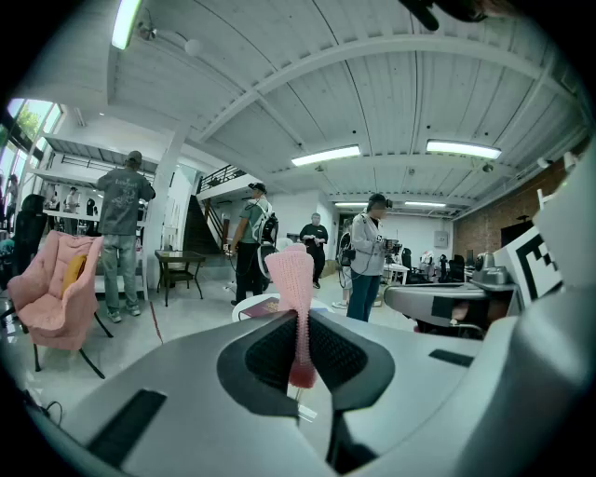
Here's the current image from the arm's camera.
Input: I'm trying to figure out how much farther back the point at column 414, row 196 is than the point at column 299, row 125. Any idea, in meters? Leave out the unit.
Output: 1.61
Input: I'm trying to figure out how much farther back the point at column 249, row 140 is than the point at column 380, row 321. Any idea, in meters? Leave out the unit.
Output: 0.64
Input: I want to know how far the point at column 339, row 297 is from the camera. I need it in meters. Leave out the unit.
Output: 2.68
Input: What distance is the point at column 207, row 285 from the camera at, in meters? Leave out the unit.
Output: 2.36
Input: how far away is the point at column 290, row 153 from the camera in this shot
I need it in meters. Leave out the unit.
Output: 2.79
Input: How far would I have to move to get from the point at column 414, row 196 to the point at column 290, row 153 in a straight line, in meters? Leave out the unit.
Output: 3.85
